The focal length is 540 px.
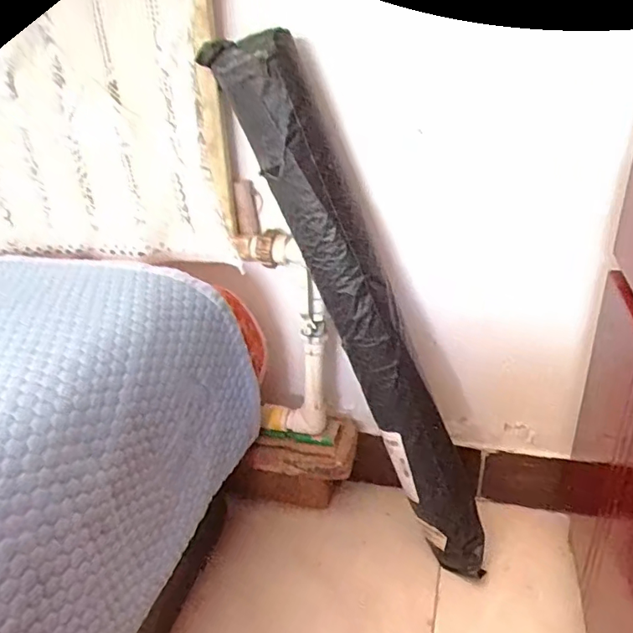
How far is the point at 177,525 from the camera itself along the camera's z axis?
2.118 ft

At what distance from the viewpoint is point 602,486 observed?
876 mm

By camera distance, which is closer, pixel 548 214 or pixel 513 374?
pixel 548 214

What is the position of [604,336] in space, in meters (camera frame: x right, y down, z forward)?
(0.360, 0.025, 0.676)

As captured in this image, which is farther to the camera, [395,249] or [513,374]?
[513,374]

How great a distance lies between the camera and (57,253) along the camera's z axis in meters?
0.883

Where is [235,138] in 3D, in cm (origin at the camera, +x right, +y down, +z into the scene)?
(-11.3, -24.8, 75.2)

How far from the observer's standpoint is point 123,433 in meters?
0.535

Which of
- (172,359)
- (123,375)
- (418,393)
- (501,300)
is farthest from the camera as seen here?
(501,300)

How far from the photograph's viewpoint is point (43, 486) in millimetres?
450

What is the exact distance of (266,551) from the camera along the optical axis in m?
0.864

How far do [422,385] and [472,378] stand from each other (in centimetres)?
16.6

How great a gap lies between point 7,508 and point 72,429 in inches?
3.31

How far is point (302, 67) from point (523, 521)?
2.567ft

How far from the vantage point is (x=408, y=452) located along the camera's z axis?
2.550ft

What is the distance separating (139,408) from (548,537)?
69.3 centimetres

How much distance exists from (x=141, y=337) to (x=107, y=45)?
397 mm

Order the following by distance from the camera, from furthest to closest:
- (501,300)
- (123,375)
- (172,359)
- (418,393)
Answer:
(501,300)
(418,393)
(172,359)
(123,375)

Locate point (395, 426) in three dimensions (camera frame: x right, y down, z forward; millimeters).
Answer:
(113, 158, 773)

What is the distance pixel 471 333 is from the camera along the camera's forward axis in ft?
2.817

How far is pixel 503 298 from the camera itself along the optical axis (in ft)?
2.752

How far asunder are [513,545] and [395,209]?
573mm

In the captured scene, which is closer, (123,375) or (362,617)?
(123,375)
